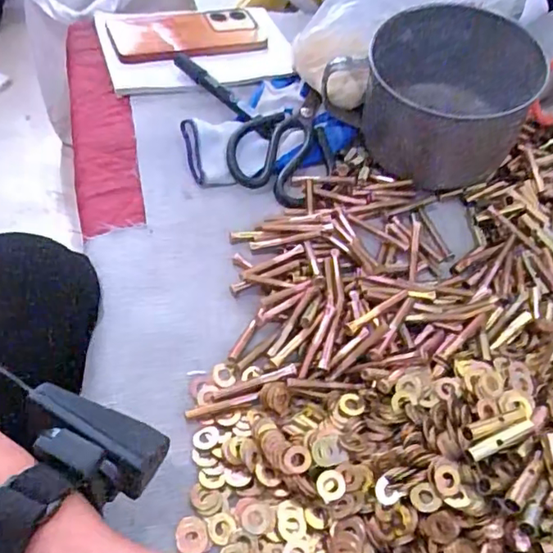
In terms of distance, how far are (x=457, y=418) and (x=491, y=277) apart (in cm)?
15.3

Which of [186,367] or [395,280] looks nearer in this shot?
[186,367]

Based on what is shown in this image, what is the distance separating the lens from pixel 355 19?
491mm

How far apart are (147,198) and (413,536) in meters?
0.316

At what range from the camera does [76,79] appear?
1.773 ft

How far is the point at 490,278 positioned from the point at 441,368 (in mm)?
112

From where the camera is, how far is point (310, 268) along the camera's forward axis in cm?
42.8

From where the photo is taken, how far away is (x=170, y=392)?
1.194 ft

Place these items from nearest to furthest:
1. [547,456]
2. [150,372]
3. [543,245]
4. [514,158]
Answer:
[547,456]
[150,372]
[543,245]
[514,158]

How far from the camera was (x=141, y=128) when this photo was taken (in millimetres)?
510

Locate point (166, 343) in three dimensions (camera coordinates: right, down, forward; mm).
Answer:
(-75, 46, 385)

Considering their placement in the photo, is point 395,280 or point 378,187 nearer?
point 395,280

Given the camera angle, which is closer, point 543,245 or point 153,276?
point 153,276

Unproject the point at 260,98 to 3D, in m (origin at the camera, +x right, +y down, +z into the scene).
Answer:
(-0.015, -0.172, 0.547)

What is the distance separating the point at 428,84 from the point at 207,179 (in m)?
0.224

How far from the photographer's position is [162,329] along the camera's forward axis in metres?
0.392

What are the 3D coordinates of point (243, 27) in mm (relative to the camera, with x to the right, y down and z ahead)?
(-35, -263, 599)

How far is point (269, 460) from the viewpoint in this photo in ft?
1.118

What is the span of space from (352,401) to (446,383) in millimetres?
60

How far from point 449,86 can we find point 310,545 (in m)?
0.408

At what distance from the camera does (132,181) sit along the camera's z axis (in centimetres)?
47.7

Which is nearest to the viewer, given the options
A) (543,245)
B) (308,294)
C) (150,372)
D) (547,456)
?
(547,456)

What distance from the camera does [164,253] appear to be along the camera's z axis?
1.434ft
